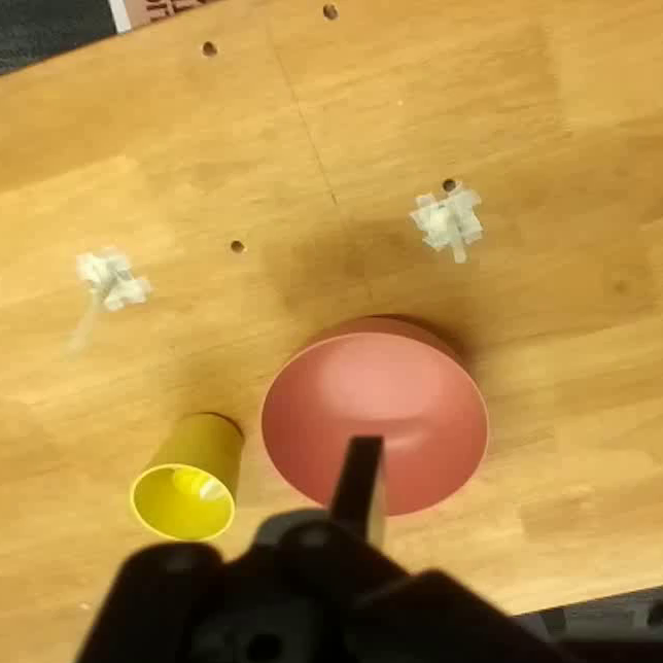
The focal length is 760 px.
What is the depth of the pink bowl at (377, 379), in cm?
59.8
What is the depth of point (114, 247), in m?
0.549
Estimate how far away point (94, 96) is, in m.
0.493
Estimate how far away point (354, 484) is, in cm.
13.5
